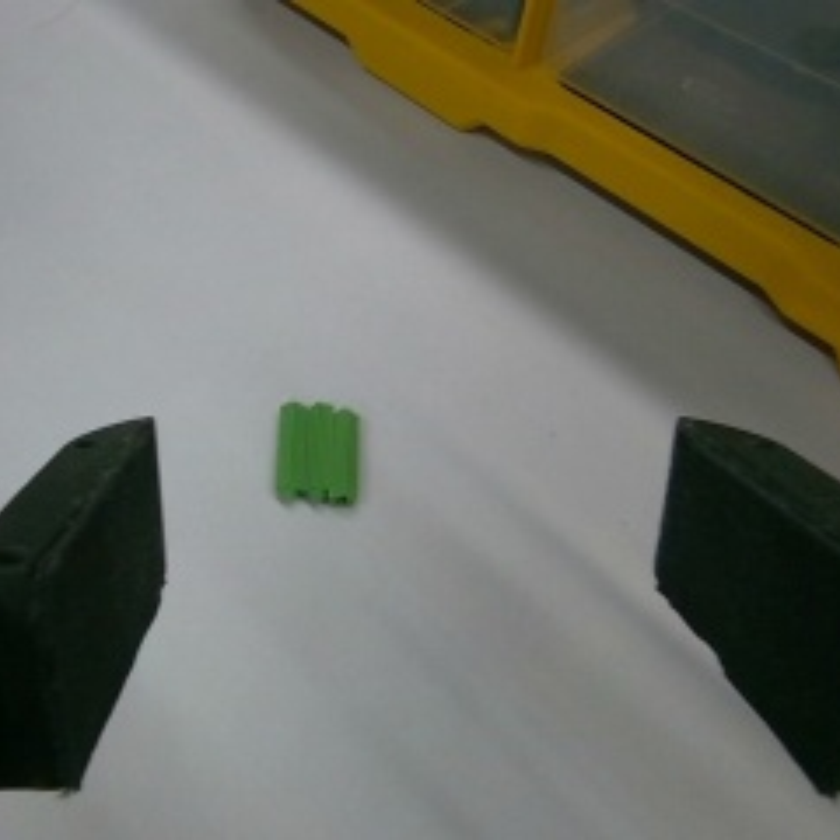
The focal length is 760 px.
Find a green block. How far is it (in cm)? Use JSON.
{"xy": [320, 453], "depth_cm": 18.5}
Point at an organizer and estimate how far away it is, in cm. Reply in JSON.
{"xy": [834, 334], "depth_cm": 19.7}
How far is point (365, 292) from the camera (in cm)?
21.7
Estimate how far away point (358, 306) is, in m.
0.215
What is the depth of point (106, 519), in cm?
8.0
